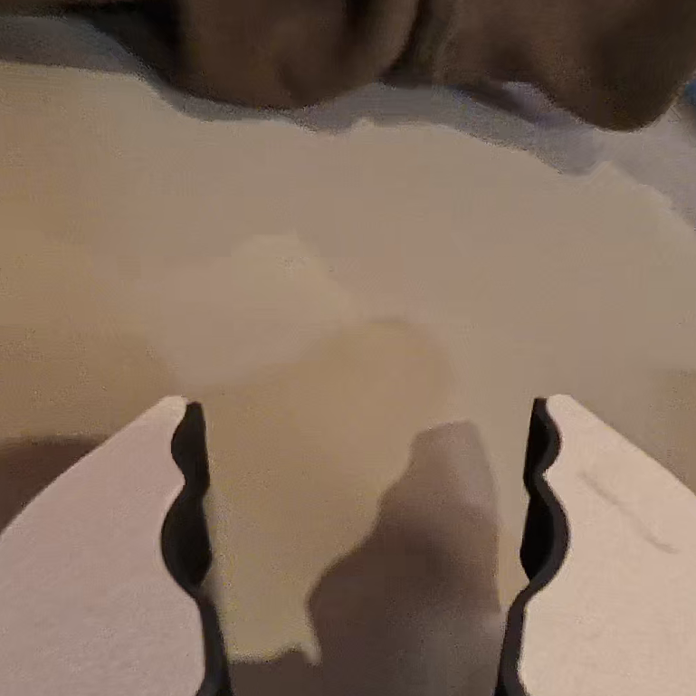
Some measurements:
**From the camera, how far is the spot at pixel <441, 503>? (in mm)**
165 mm or so.

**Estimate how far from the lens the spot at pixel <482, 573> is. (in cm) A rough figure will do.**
The spot at pixel <482, 573> sits about 16 cm away.

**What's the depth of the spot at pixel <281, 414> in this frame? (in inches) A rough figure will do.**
Its depth is about 7 in.

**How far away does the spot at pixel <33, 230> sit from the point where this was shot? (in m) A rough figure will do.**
The spot at pixel <33, 230> sits about 0.18 m away.

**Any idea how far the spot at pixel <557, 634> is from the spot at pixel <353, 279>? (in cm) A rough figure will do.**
About 13 cm apart.

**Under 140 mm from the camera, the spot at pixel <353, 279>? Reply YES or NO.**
NO.

